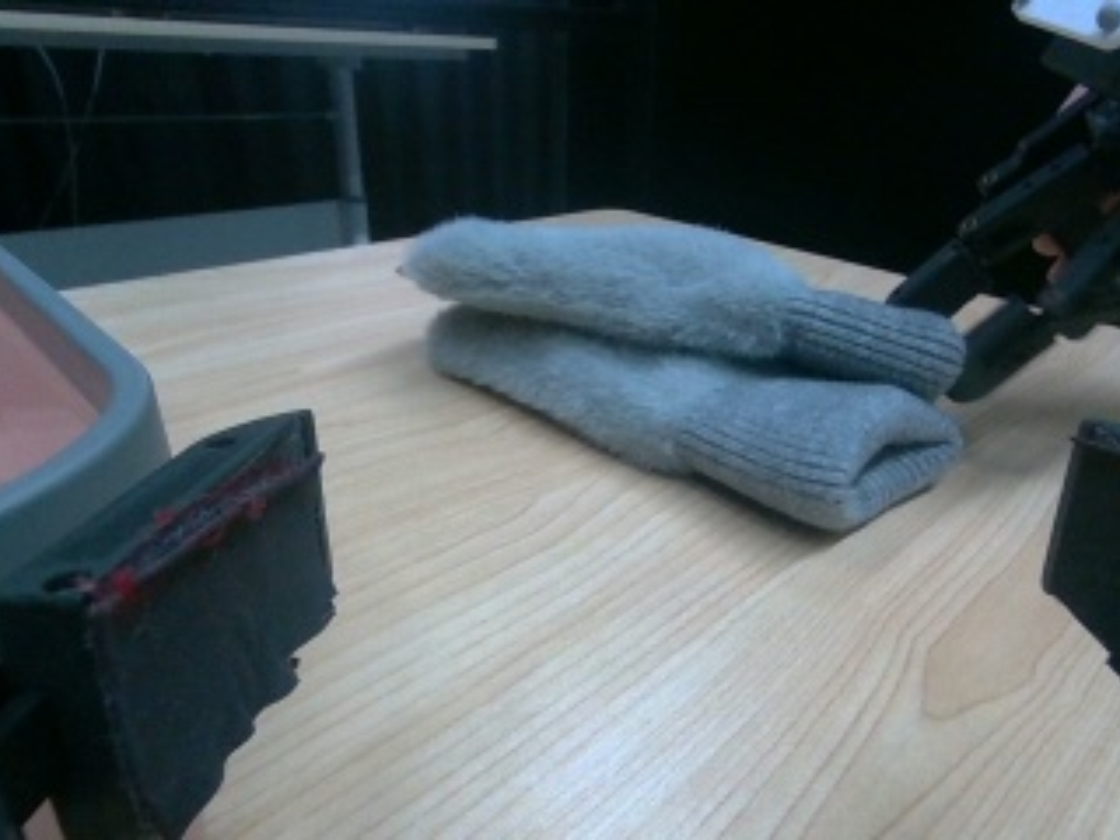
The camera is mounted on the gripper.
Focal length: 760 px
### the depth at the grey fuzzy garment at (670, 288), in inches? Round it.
11in

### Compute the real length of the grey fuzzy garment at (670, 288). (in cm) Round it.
20cm

